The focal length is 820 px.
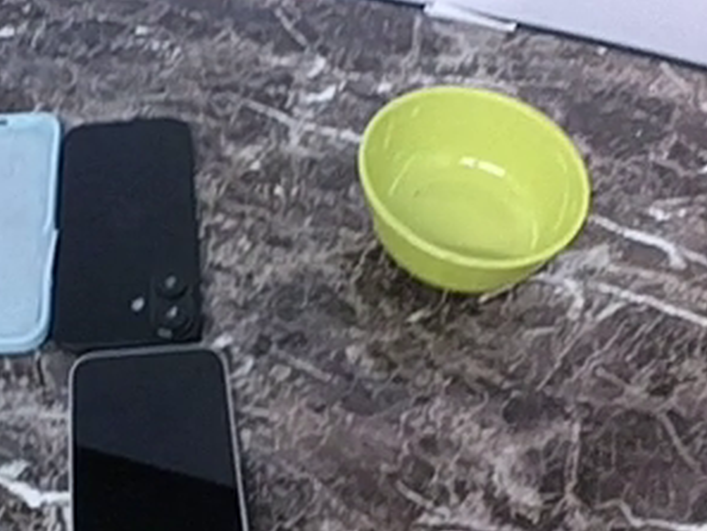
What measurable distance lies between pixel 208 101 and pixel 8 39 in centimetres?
15.0

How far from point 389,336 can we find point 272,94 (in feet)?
0.568

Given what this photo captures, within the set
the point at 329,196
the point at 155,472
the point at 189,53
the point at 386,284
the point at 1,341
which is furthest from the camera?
the point at 189,53

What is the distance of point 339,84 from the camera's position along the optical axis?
0.486 meters

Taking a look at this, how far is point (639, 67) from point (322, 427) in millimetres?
341

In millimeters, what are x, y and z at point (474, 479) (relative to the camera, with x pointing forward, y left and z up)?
(350, -55, -93)

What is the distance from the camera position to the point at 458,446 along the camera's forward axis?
35.8 centimetres

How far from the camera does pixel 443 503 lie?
0.341 m

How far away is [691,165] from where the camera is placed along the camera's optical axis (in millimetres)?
480

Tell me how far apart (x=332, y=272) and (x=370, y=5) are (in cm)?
22.2

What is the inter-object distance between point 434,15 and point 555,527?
0.344m

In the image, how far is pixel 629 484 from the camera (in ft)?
1.164

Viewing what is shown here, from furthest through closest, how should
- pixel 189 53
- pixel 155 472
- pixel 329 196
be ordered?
1. pixel 189 53
2. pixel 329 196
3. pixel 155 472

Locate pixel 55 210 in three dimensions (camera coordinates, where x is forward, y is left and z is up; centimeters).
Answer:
(40.1, 15.3, 2.8)

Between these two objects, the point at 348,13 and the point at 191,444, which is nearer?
the point at 191,444

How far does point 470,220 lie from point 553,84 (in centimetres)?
14.4

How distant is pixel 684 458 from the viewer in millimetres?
365

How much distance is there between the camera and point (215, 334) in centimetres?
37.7

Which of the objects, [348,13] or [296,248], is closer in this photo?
[296,248]

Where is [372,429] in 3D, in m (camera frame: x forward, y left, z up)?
(0.358, -0.009, -0.072)

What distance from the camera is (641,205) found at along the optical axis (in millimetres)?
456

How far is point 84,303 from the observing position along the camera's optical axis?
0.371 metres
